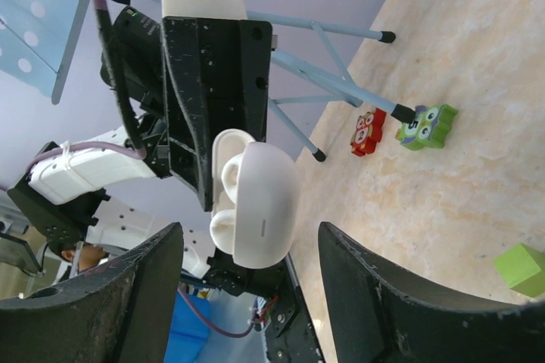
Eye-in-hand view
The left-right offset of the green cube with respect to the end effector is 19.0 centimetres right.
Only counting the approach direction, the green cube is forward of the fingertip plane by 1.7 centimetres.
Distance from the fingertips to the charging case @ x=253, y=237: 0.5 centimetres.
